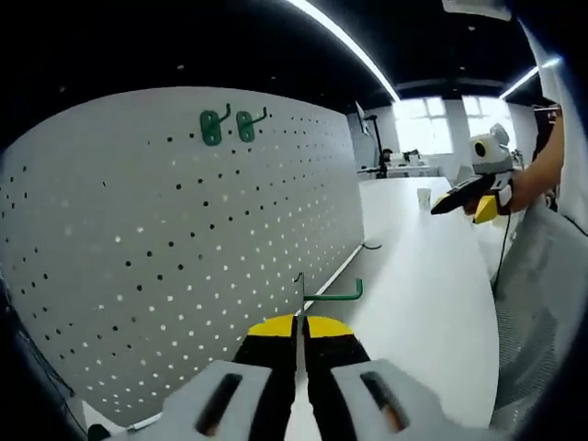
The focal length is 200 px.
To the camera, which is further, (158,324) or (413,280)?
(413,280)

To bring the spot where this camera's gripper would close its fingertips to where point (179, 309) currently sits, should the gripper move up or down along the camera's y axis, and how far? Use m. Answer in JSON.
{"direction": "down", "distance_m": 0.041}

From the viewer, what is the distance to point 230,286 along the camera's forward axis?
21.9 cm

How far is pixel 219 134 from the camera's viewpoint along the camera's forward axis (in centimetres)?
19.6

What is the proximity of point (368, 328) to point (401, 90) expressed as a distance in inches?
237.06

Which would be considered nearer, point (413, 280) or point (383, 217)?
point (413, 280)

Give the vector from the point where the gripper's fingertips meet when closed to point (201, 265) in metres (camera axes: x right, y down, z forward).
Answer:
(-0.100, -0.006, 0.066)

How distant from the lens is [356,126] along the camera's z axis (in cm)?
486.1

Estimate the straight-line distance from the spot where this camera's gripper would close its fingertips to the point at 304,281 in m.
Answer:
0.216

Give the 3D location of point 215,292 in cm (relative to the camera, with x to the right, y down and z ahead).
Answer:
(-9.4, 8.0, 20.3)

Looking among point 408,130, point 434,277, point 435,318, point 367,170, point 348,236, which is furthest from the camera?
point 408,130

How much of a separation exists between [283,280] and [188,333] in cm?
16.2

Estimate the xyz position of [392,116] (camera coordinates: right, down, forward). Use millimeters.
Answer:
(2823, -3156, 4555)

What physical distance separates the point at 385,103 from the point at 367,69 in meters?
2.141

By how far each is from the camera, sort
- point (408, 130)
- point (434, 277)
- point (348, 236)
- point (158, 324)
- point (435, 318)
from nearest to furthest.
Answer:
1. point (158, 324)
2. point (435, 318)
3. point (434, 277)
4. point (348, 236)
5. point (408, 130)

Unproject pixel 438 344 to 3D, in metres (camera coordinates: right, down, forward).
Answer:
(0.199, 0.169, 0.176)

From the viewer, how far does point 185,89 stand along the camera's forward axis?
0.152m

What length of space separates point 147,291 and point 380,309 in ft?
1.106

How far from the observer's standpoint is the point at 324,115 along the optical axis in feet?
1.217

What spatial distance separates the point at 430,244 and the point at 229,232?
0.503 meters

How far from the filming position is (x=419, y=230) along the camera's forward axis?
0.545m

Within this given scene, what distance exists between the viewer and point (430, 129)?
399.4 centimetres

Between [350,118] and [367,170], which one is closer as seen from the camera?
[367,170]

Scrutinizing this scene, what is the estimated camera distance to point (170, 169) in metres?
0.158

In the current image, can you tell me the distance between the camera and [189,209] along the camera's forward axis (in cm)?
17.9

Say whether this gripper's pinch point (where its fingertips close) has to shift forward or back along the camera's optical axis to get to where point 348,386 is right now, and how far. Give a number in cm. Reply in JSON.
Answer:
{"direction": "back", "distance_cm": 8.1}

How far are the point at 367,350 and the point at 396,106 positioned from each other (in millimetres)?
6210
